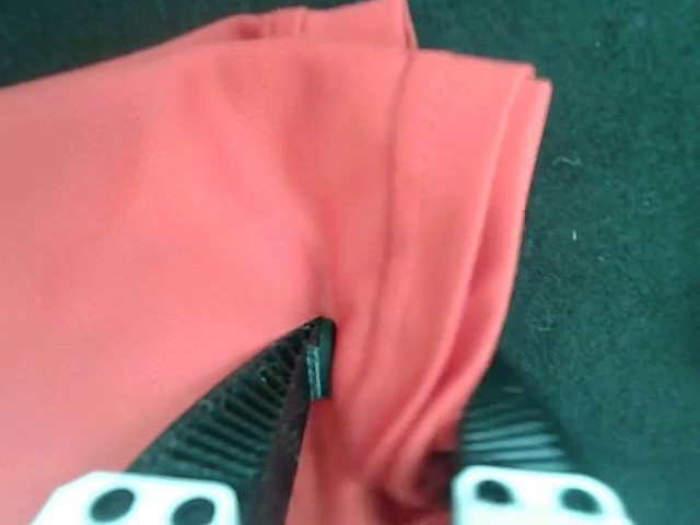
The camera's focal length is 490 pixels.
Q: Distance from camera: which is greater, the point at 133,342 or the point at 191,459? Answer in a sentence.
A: That's the point at 133,342.
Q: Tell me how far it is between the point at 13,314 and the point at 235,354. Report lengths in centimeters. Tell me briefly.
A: Best guess: 5.4 centimetres.
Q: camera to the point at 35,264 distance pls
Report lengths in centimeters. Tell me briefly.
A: About 11.7 centimetres.
